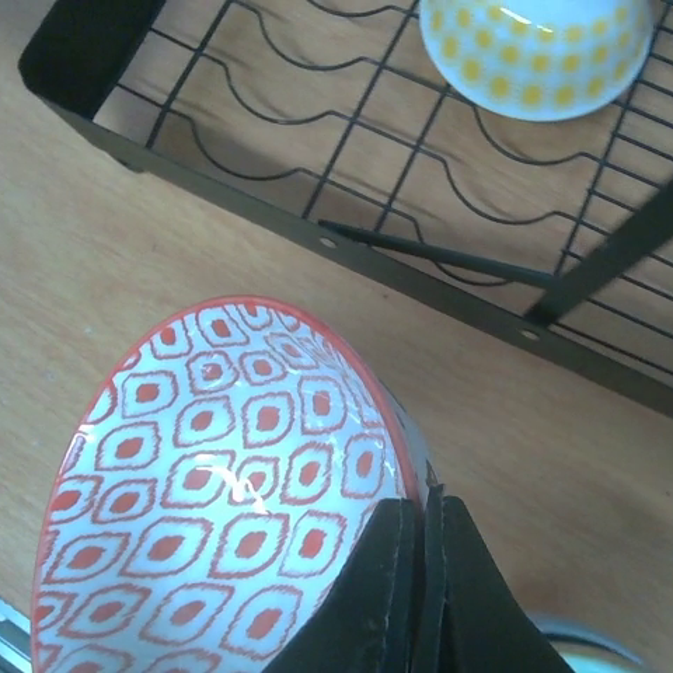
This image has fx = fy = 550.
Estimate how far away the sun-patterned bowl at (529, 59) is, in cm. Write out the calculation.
True size ≈ 10.8 cm
Edges: (433, 60), (644, 60)
Apparent size = 644 − 433 = 211 px
Depth = focal length × true size ÷ apparent size = 550 × 10.8 ÷ 211 = 28.2 cm
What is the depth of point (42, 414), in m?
0.277
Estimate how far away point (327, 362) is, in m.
0.133
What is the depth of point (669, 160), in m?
0.307
